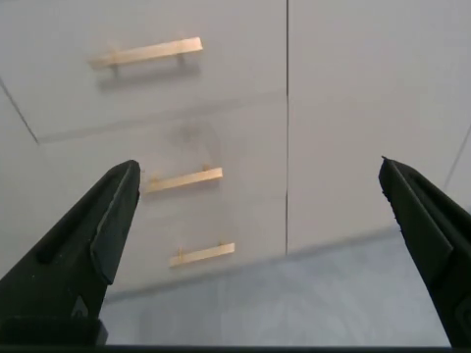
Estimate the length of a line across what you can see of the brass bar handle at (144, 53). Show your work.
Physical size ≈ 15.1 cm
Edges: (89, 63), (201, 43)
Size in pixels = √((201 − 89)² + (63 − 43)²) = 114 px
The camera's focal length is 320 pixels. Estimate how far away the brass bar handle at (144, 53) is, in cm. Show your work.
Depth = focal length × physical size ÷ size in pixels = 320 × 15.1 ÷ 114 = 42.4 cm
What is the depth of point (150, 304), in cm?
84.9
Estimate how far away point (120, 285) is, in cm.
78.1
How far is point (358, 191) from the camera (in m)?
0.76
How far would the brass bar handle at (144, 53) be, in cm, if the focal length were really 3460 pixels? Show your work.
Depth = focal length × physical size ÷ size in pixels = 3460 × 15.1 ÷ 114 = 458.3 cm
